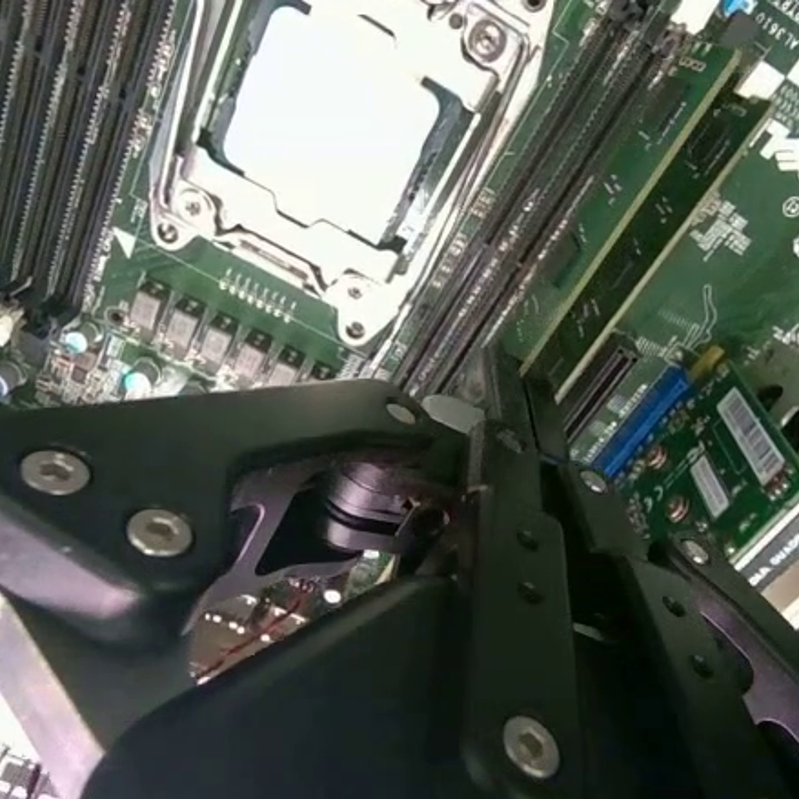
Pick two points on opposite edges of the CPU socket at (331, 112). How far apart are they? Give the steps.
Physical size ≈ 7.6 cm
Opposite edges: (191, 38), (479, 190)
Apparent size = √((479 − 191)² + (190 − 38)²) = 326 px
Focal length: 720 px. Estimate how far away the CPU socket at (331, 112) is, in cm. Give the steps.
Distance from the camera = focal length × physical size ÷ apparent size = 720 × 7.6 ÷ 326 = 16.8 cm
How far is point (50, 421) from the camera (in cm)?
7.9
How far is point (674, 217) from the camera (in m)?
0.16
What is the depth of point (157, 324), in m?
0.21
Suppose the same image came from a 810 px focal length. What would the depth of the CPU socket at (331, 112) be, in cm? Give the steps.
Distance from the camera = focal length × physical size ÷ apparent size = 810 × 7.6 ÷ 326 = 18.9 cm
